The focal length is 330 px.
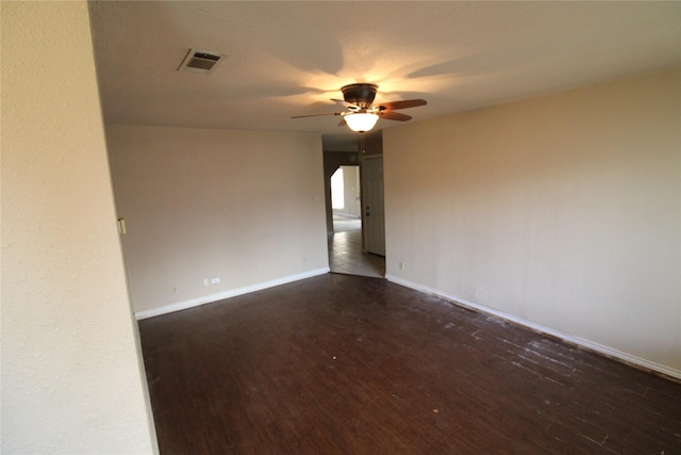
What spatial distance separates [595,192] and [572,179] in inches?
8.4

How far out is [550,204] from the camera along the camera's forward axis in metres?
3.23

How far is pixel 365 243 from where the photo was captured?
23.6 ft

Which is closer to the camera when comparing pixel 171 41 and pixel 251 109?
pixel 171 41

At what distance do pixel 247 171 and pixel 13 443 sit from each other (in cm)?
415

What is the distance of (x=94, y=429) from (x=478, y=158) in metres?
3.95

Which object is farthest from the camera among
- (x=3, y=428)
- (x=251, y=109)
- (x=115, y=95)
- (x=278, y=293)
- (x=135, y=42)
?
(x=278, y=293)

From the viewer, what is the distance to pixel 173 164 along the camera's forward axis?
13.7 feet

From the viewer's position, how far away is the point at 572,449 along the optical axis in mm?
2018

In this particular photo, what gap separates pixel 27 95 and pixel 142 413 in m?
0.93

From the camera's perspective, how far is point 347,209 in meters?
13.6

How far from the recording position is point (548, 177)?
10.6ft

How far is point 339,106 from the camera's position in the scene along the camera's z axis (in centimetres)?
321

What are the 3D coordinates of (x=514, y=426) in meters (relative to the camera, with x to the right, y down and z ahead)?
(1.17, 1.34, 2.21)

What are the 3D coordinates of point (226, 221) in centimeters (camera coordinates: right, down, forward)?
(-162, -9, 464)

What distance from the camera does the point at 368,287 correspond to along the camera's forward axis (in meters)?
5.02

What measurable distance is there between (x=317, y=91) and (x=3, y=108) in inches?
83.4

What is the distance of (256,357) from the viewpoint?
3.17 metres

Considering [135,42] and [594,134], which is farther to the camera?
[594,134]

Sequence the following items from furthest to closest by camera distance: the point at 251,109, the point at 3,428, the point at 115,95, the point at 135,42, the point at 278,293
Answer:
the point at 278,293 → the point at 251,109 → the point at 115,95 → the point at 135,42 → the point at 3,428

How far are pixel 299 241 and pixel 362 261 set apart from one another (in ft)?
5.21

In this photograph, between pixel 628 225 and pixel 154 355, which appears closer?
pixel 628 225

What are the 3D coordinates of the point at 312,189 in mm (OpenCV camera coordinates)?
(-468, -635, 5441)
